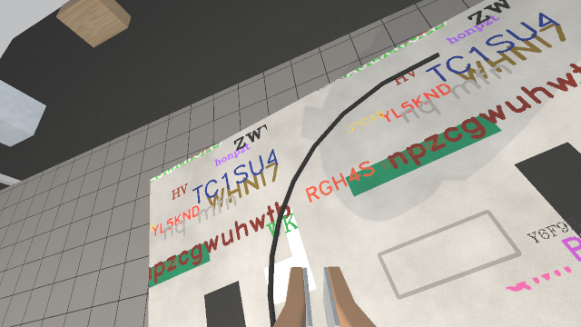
Guess how far pixel (527, 312) is from the lens. (Unit: cm) -> About 14.6 cm.
Would pixel (543, 292) be farther from the viewpoint than pixel (347, 191)? Answer yes or no. -> no
How far are pixel (219, 6) and pixel (159, 50) from each other in cm? -> About 58.8 cm apart.
Let me check the distance from pixel (328, 128) to pixel (380, 268). (Unit: cm) -> I'd say 11.8 cm.
